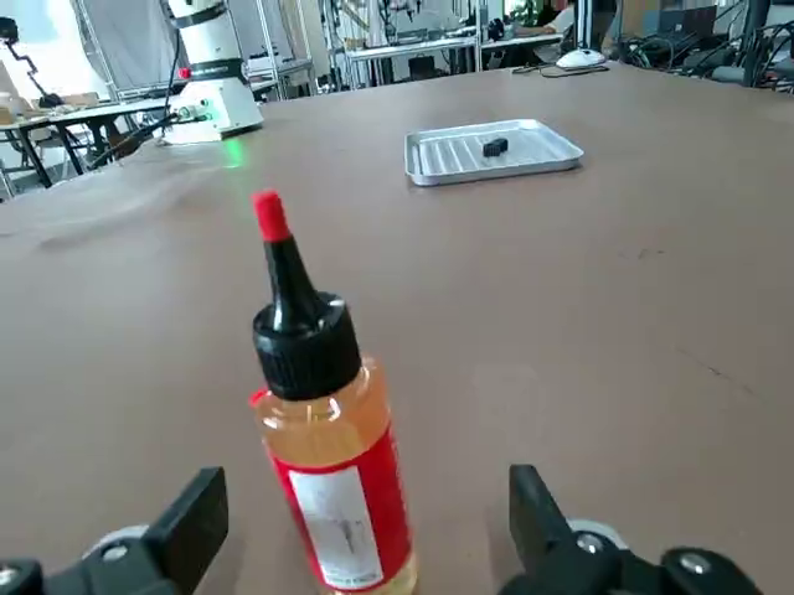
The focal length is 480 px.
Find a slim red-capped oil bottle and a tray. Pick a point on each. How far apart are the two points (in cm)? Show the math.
Slim red-capped oil bottle: pixel (324, 418), depth ≈ 10.7 cm
Tray: pixel (444, 155), depth ≈ 63.0 cm
Difference across the image ≈ 22.9 cm
Depth difference = 63.0 - 10.7 = 52.3 cm
Distance = sqrt(difference across the image^2 + depth difference^2) = sqrt(22.9^2 + 52.3^2) = 57.1 cm
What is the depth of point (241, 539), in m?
0.176
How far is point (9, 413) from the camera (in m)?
0.260
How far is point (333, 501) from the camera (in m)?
0.115
